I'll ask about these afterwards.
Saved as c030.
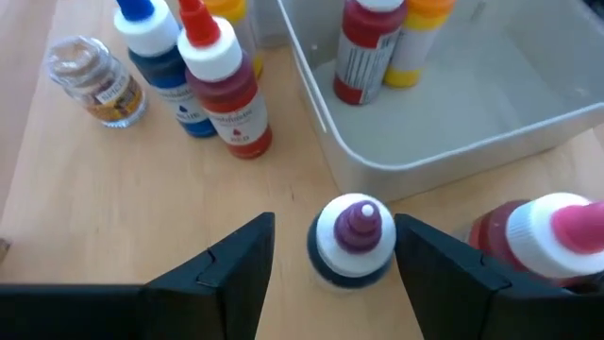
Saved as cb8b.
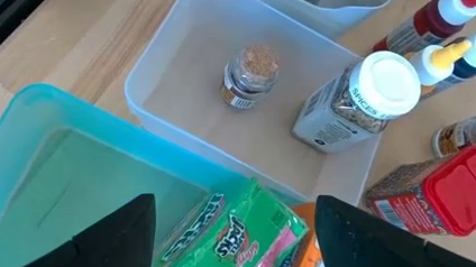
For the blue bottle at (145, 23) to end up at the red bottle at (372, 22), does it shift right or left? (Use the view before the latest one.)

right

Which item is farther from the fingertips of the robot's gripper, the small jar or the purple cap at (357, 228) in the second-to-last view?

small jar

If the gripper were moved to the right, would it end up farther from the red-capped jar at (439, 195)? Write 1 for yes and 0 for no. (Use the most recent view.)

0

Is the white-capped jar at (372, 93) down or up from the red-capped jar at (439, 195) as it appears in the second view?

up

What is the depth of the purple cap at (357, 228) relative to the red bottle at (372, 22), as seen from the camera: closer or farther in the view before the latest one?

closer

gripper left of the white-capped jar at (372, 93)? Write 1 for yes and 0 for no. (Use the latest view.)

1

